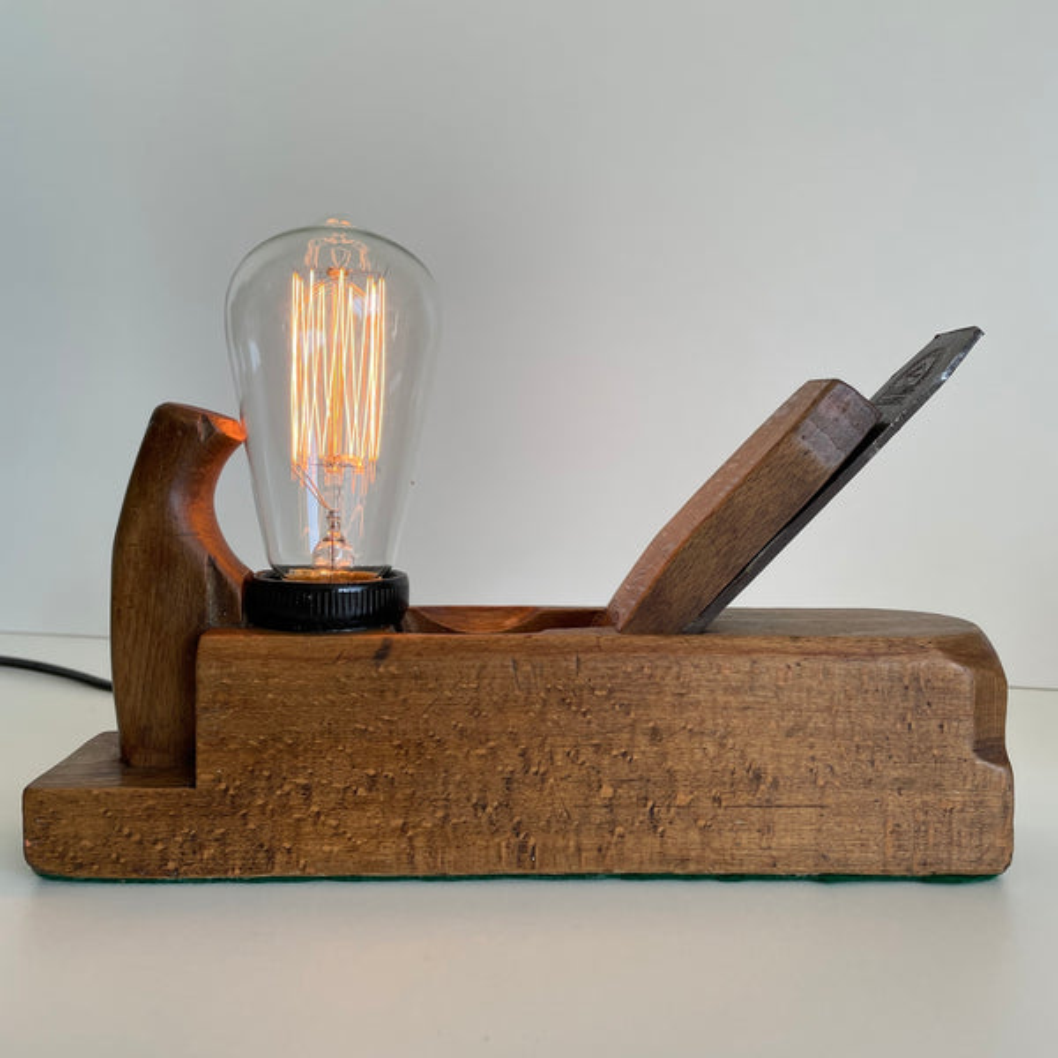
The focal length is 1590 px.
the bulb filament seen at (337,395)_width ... 2.9cm
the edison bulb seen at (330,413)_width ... 5.6cm
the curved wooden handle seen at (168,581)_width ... 3.7cm
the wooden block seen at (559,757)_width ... 7.0cm
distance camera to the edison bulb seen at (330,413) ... 50.1cm
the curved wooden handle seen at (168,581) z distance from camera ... 46.0cm
